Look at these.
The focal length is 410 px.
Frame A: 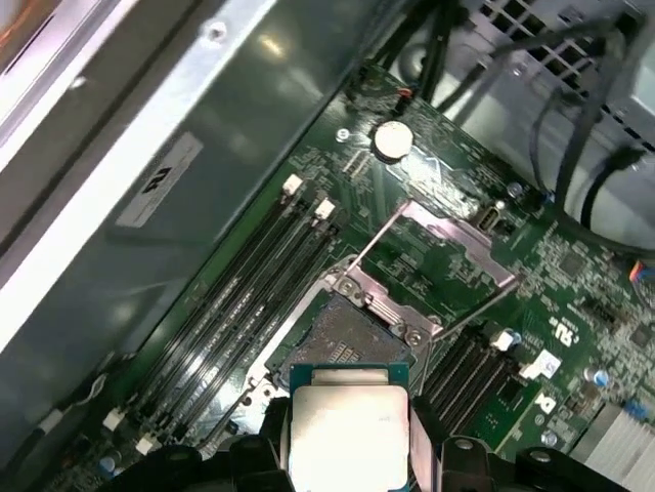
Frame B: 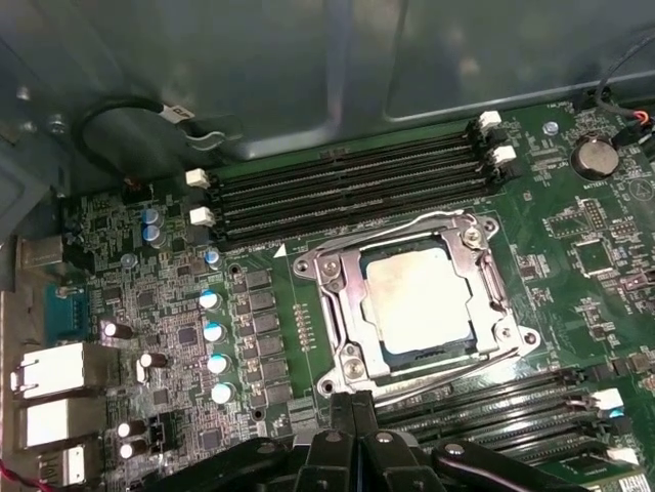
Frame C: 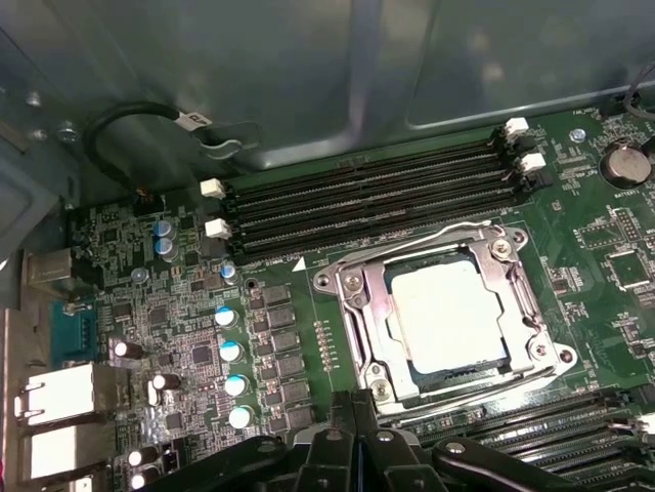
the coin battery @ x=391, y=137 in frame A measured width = 2.3 cm
